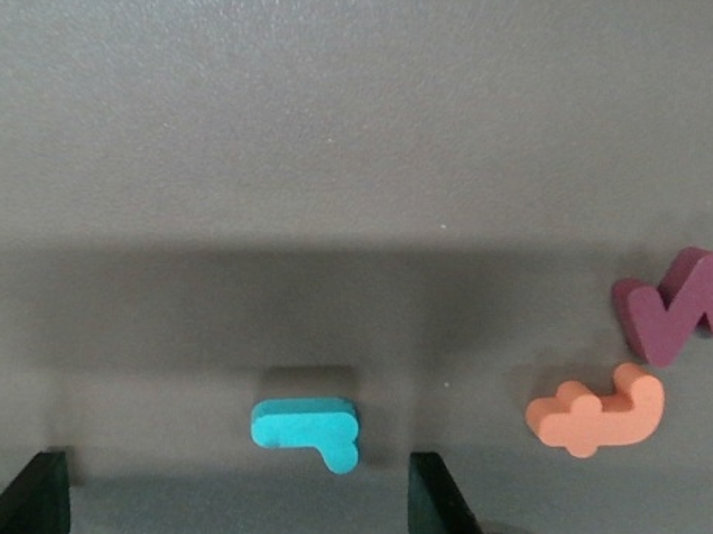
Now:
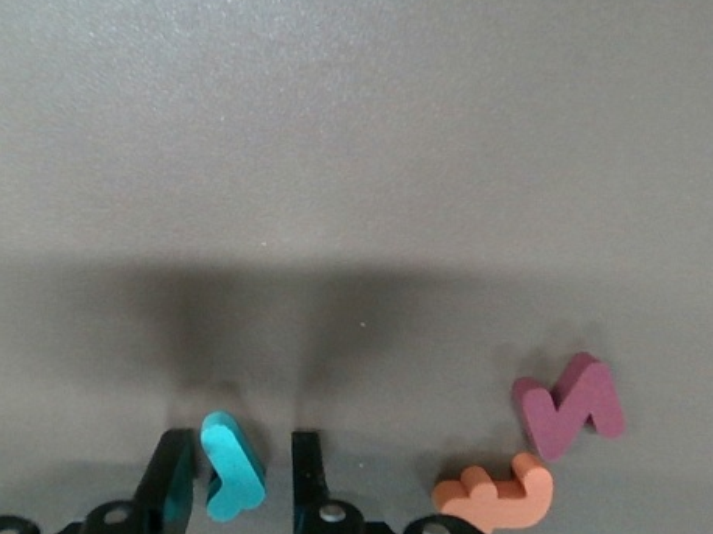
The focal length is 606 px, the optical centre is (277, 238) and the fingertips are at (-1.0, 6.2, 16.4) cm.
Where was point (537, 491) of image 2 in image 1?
[646, 402]
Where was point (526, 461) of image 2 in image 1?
[632, 371]
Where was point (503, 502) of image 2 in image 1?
[608, 415]
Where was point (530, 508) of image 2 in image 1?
[638, 421]
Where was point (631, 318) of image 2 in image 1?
out of view
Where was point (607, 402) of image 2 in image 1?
out of view
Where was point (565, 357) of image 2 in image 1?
[671, 252]
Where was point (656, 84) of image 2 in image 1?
out of view
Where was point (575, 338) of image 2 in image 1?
[680, 230]
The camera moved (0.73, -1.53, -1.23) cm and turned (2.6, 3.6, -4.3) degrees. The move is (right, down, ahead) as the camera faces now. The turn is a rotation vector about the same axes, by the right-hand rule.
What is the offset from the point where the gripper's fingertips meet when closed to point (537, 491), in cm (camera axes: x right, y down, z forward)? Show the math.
Match in image 1: (646, 402)
Lens distortion: small
Without the rotation = (646, 402) rotated by (-2.6, -3.6, 4.3) degrees = (587, 451)
Parallax in x = 587 − 537 = 50 px
Pixels from centre = 587 − 277 = 310 px
Depth = (focal length × move right − pixels from centre × move ahead) ÷ parallax = (606 × 0.73 − 310 × (-1.23)) ÷ 50 = (442.38 − (-381.3)) ÷ 50 = 823.68 ÷ 50 = 16.5 cm
Right of the camera ≈ 7.2 cm
Down from the camera ≈ 7.0 cm
Offset = (right, down, depth) − fingertips = (7.2, 7.0, 16.5) − (-1.0, 6.2, 16.4) = (8.2, 0.8, 0.1) cm
Is that point where the fingertips would close? no
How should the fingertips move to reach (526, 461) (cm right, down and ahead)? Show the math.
Match in image 1: (632, 371)
Lens distortion: small
Without the rotation = (632, 371) rotated by (-2.6, -3.6, 4.3) degrees = (575, 420)
Parallax in x = 575 − 526 = 49 px
Pixels from centre = 575 − 277 = 298 px
Depth = (focal length × move right − pixels from centre × move ahead) ÷ parallax = (606 × 0.73 − 298 × (-1.23)) ÷ 49 = (442.38 − (-366.54)) ÷ 49 = 808.92 ÷ 49 = 16.5 cm
Right of the camera = (x − centre x) × depth ÷ focal length = (526 − 277) × 16.5 ÷ 606 = 6.8 cm
Down from the camera = (y − centre y) × depth ÷ focal length = (461 − 238) × 16.5 ÷ 606 = 6.1 cm
Offset = (right, down, depth) − fingertips = (6.8, 6.1, 16.5) − (-1.0, 6.2, 16.4) = (7.8, -0.1, 0.1) cm
Is that point where the fingertips would close? no
